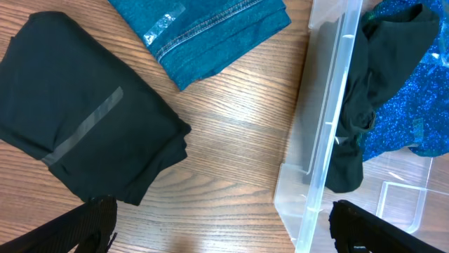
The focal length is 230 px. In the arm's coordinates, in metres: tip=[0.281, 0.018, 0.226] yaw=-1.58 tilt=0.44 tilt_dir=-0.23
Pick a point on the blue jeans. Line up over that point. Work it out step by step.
Blue jeans: at (209, 31)
Spot straight below the gripper: (207, 145)
Offset right in the picture ≈ 0.000 m
Offset up in the picture ≈ 0.146 m
Picture right, in the arm's axes = (cos(yaw), sin(yaw)) = (cos(-1.58), sin(-1.58)) = (-0.009, -1.000)
Picture up, in the arm's axes = (-sin(yaw), cos(yaw)) = (1.000, -0.009)
Move = offset right × picture right + offset up × picture up = 0.000 × (-0.009, -1.000) + 0.146 × (1.000, -0.009) = (0.146, -0.001) m
New position = tip + move = (0.281, 0.018) + (0.146, -0.001) = (0.427, 0.017) m
Distance to move = √(0.146² + (-0.001)²) = 0.146 m
Lined up to begin with (within 0.02 m)? 0.146 ≥ 0.02, so no
